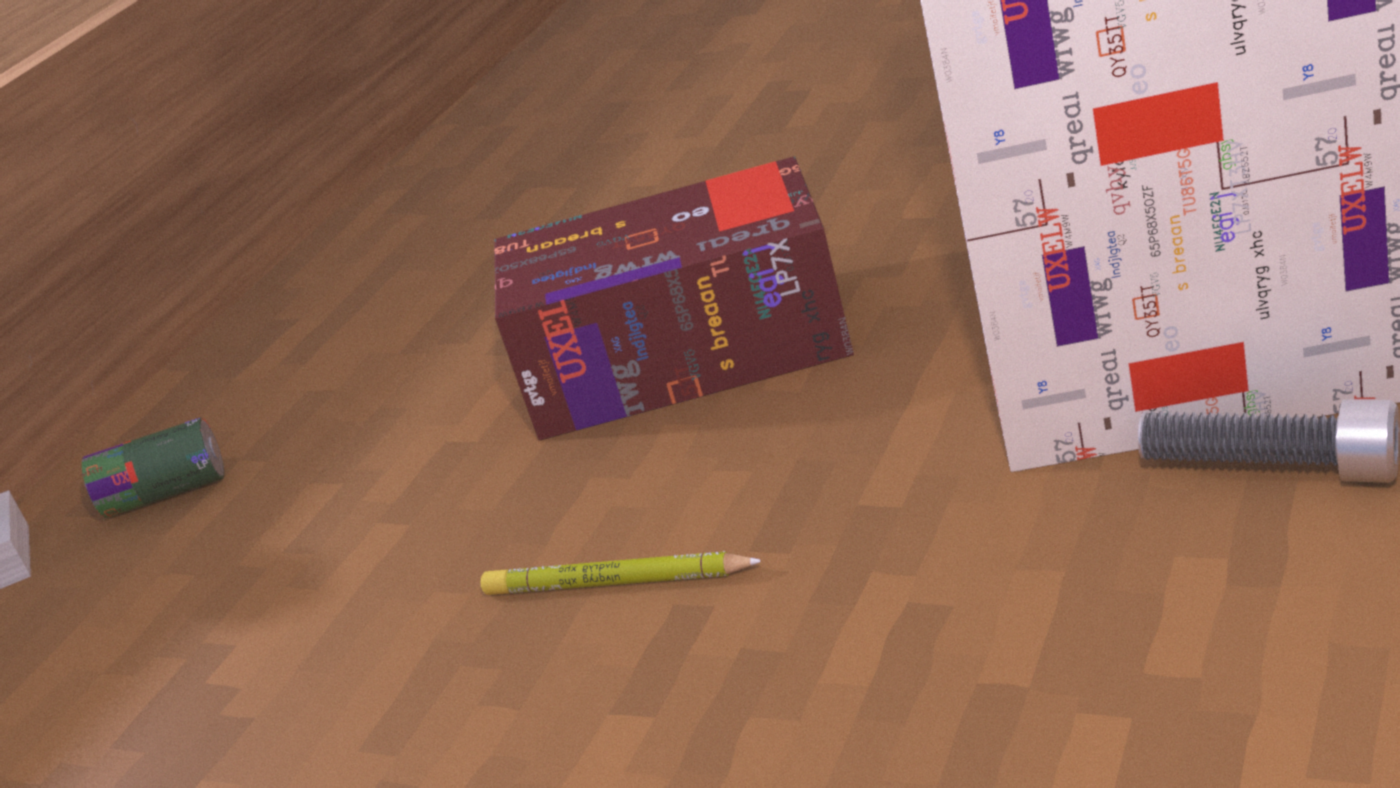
distance camera to the box at (668, 298) (millimeters) = 796
distance camera to the pen at (613, 572) (millimeters) = 708
distance camera to the battery at (152, 467) (millimeters) = 851
distance camera to the spot at pixel (843, 354) (millimeters) = 821
